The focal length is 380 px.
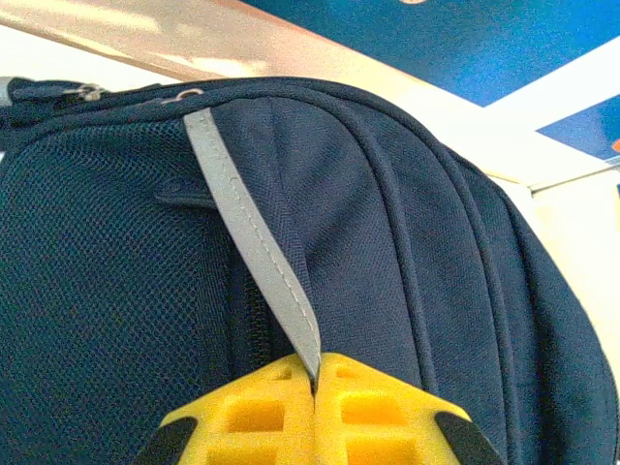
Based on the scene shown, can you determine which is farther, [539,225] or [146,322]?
[539,225]

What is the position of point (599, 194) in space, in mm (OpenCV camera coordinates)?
(573, -72, 749)

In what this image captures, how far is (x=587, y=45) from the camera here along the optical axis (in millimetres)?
402

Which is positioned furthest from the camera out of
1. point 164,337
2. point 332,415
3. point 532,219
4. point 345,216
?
point 532,219

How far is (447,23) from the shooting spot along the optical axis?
36.4 centimetres

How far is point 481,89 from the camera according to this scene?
0.473 m

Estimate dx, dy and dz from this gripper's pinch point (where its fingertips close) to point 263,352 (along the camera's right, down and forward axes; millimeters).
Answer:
(-13, -5, 0)

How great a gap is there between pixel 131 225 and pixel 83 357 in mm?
36

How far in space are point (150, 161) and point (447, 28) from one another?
365 mm

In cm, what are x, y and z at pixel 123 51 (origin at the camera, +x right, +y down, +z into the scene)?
(-19.1, -18.2, 38.5)

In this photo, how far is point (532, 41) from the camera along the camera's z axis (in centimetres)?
39.3

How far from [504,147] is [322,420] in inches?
26.73

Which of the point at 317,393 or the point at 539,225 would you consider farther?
the point at 539,225

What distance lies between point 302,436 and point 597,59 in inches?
21.22

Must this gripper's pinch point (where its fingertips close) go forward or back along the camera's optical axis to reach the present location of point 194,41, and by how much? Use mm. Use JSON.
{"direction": "forward", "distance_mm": 280}

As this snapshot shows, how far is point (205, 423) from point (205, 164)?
0.196 ft

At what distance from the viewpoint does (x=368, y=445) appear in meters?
0.059

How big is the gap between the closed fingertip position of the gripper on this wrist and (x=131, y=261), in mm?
57

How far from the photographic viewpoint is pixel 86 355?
0.098 m

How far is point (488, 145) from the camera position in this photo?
629 mm

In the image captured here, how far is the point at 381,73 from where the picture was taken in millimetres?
435

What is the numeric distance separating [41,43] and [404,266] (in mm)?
408

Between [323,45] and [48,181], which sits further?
[323,45]

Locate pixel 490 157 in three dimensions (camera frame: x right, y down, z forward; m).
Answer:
(0.319, -0.129, 0.672)

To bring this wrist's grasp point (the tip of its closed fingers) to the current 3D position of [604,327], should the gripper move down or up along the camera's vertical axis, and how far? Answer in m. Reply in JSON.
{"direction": "down", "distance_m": 0.151}

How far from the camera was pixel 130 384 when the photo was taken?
0.315 ft

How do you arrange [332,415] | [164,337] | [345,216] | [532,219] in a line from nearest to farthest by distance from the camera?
[332,415] < [164,337] < [345,216] < [532,219]
